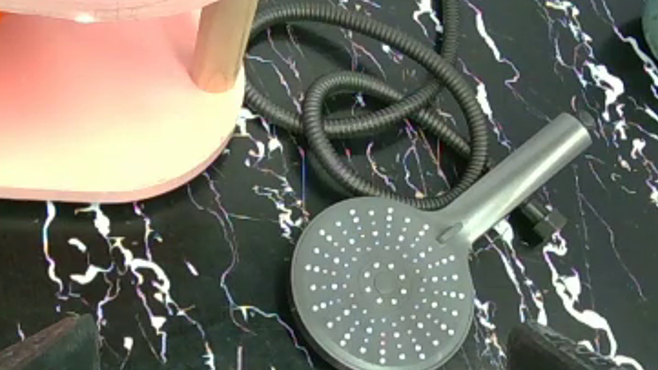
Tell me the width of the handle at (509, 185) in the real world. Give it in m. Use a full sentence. In reality, the handle at (509, 185) is 0.029 meters wide.
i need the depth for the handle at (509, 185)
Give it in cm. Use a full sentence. Looking through the camera, the handle at (509, 185) is about 47.3 centimeters away.
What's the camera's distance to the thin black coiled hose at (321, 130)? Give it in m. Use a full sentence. The thin black coiled hose at (321, 130) sits 0.471 meters from the camera.
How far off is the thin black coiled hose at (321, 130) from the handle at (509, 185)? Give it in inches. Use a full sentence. The distance separating the handle at (509, 185) and the thin black coiled hose at (321, 130) is roughly 5.1 inches.
